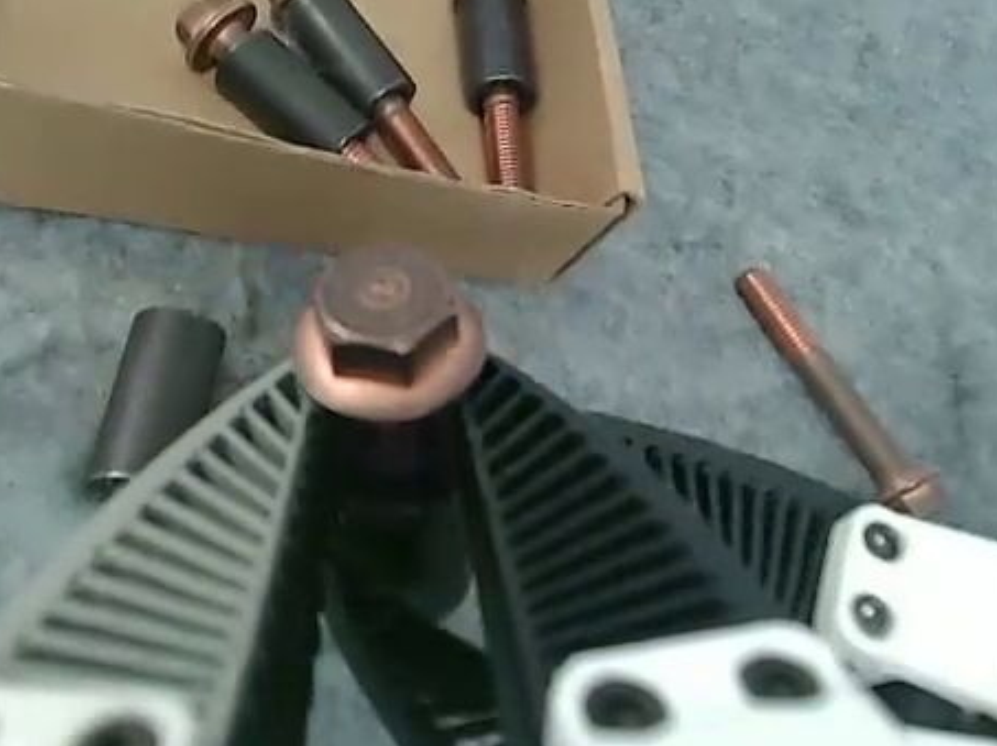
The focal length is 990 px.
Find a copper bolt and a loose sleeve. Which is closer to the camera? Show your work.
Copper bolt: pixel (390, 333), depth ~ 10.8 cm
Loose sleeve: pixel (157, 392), depth ~ 15.5 cm
Compare the depths: 10.8 < 15.5
Closer: copper bolt
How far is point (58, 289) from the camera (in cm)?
17.0
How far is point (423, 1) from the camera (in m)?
0.24
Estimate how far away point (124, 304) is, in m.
0.17
